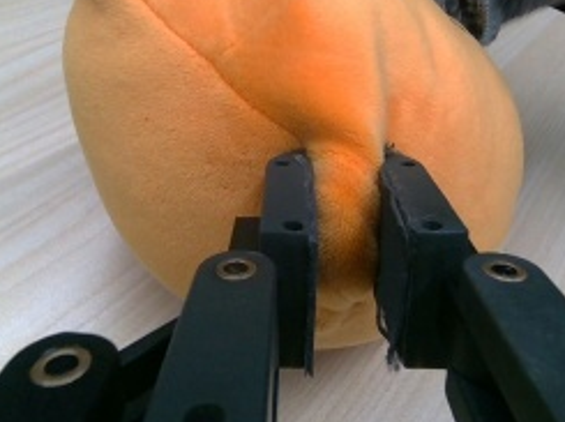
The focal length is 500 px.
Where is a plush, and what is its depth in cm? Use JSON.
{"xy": [261, 47], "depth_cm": 9.7}
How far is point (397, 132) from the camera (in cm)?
10.6
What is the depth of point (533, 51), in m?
0.34
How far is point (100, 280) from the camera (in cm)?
16.9
